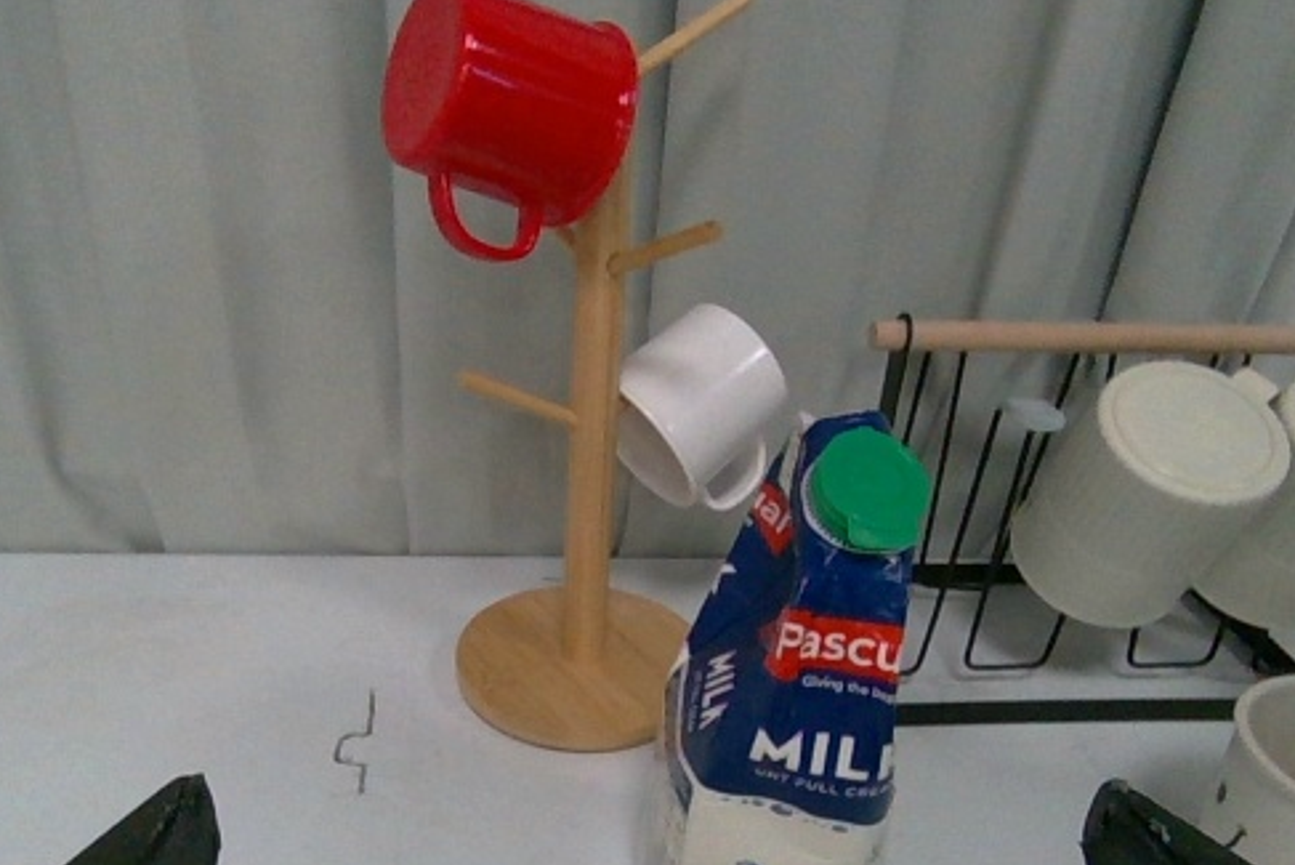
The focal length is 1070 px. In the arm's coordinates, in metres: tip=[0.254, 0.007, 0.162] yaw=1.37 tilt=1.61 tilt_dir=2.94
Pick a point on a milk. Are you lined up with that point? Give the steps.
Milk: pixel (777, 706)
Where the gripper would land if lowered straight down: below the image
Gap right in the image ≈ 0.062 m
Gap up in the image ≈ 0.158 m
Image right, in the arm's axes = (cos(yaw), sin(yaw)) = (cos(1.37), sin(1.37)) = (0.199, 0.980)
Image up, in the arm's axes = (-sin(yaw), cos(yaw)) = (-0.980, 0.199)
Move = gap right · image right + gap up · image up = 0.062 · (0.199, 0.980) + 0.158 · (-0.980, 0.199) = (-0.143, 0.092) m
Goal = tip + move = (0.254, 0.007) + (-0.143, 0.092) = (0.111, 0.099) m
Length of the move = √((-0.143)² + 0.092²) = 0.170 m
Lined up (within 0.02 m)? 0.170 ≥ 0.02, so no
